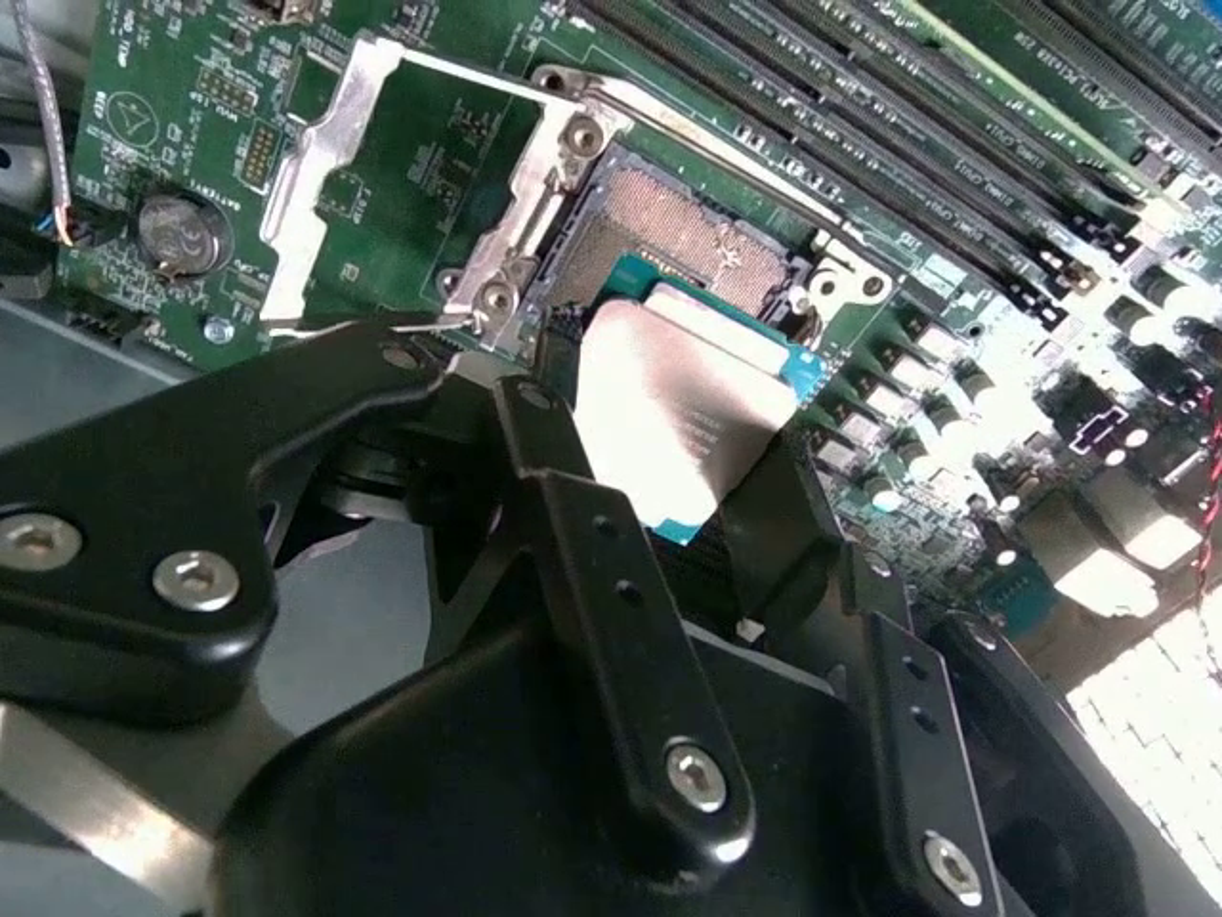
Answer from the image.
I'm curious how wide the coin battery is. (in cm)
2.4 cm.

What depth does the camera see the coin battery at, in cm?
18.9 cm.

What is the distance between the camera and the cpu cover, in cm?
18.5 cm.

Measure the straight-line distance from the cpu cover @ (365, 172) to the coin battery @ (174, 230). (in cm)
5.1 cm.

